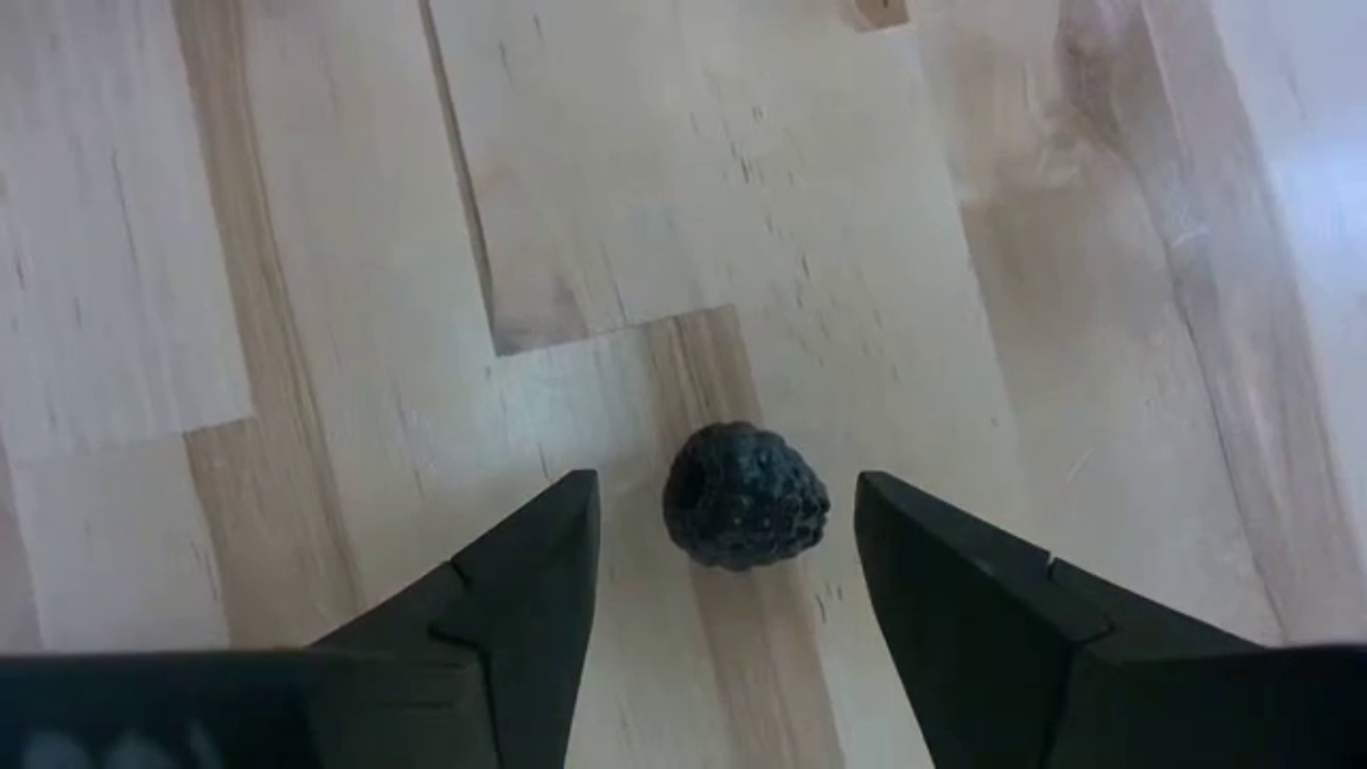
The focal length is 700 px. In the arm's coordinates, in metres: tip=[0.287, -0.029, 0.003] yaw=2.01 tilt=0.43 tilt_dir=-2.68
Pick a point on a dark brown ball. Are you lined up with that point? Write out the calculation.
Dark brown ball: at (744, 496)
Where the gripper would land: (748, 501)
Error right in the picture: about -0.001 m
Error up in the picture: about 0.000 m
Picture right, in the arm's axes = (cos(yaw), sin(yaw)) = (cos(2.01), sin(2.01)) = (-0.425, 0.905)
Picture up, in the arm's axes = (-sin(yaw), cos(yaw)) = (-0.905, -0.425)
Move = error right * picture right + error up * picture up = -0.001 * (-0.425, 0.905) + 0.000 * (-0.905, -0.425) = (0.000, -0.001) m
Target = tip + move = (0.287, -0.029) + (0.000, -0.001) = (0.287, -0.030) m
Length of the move = sqrt(0.000^2 + (-0.001)^2) = 0.001 m
Lined up (within 0.02 m)? 0.001 < 0.02, so yes
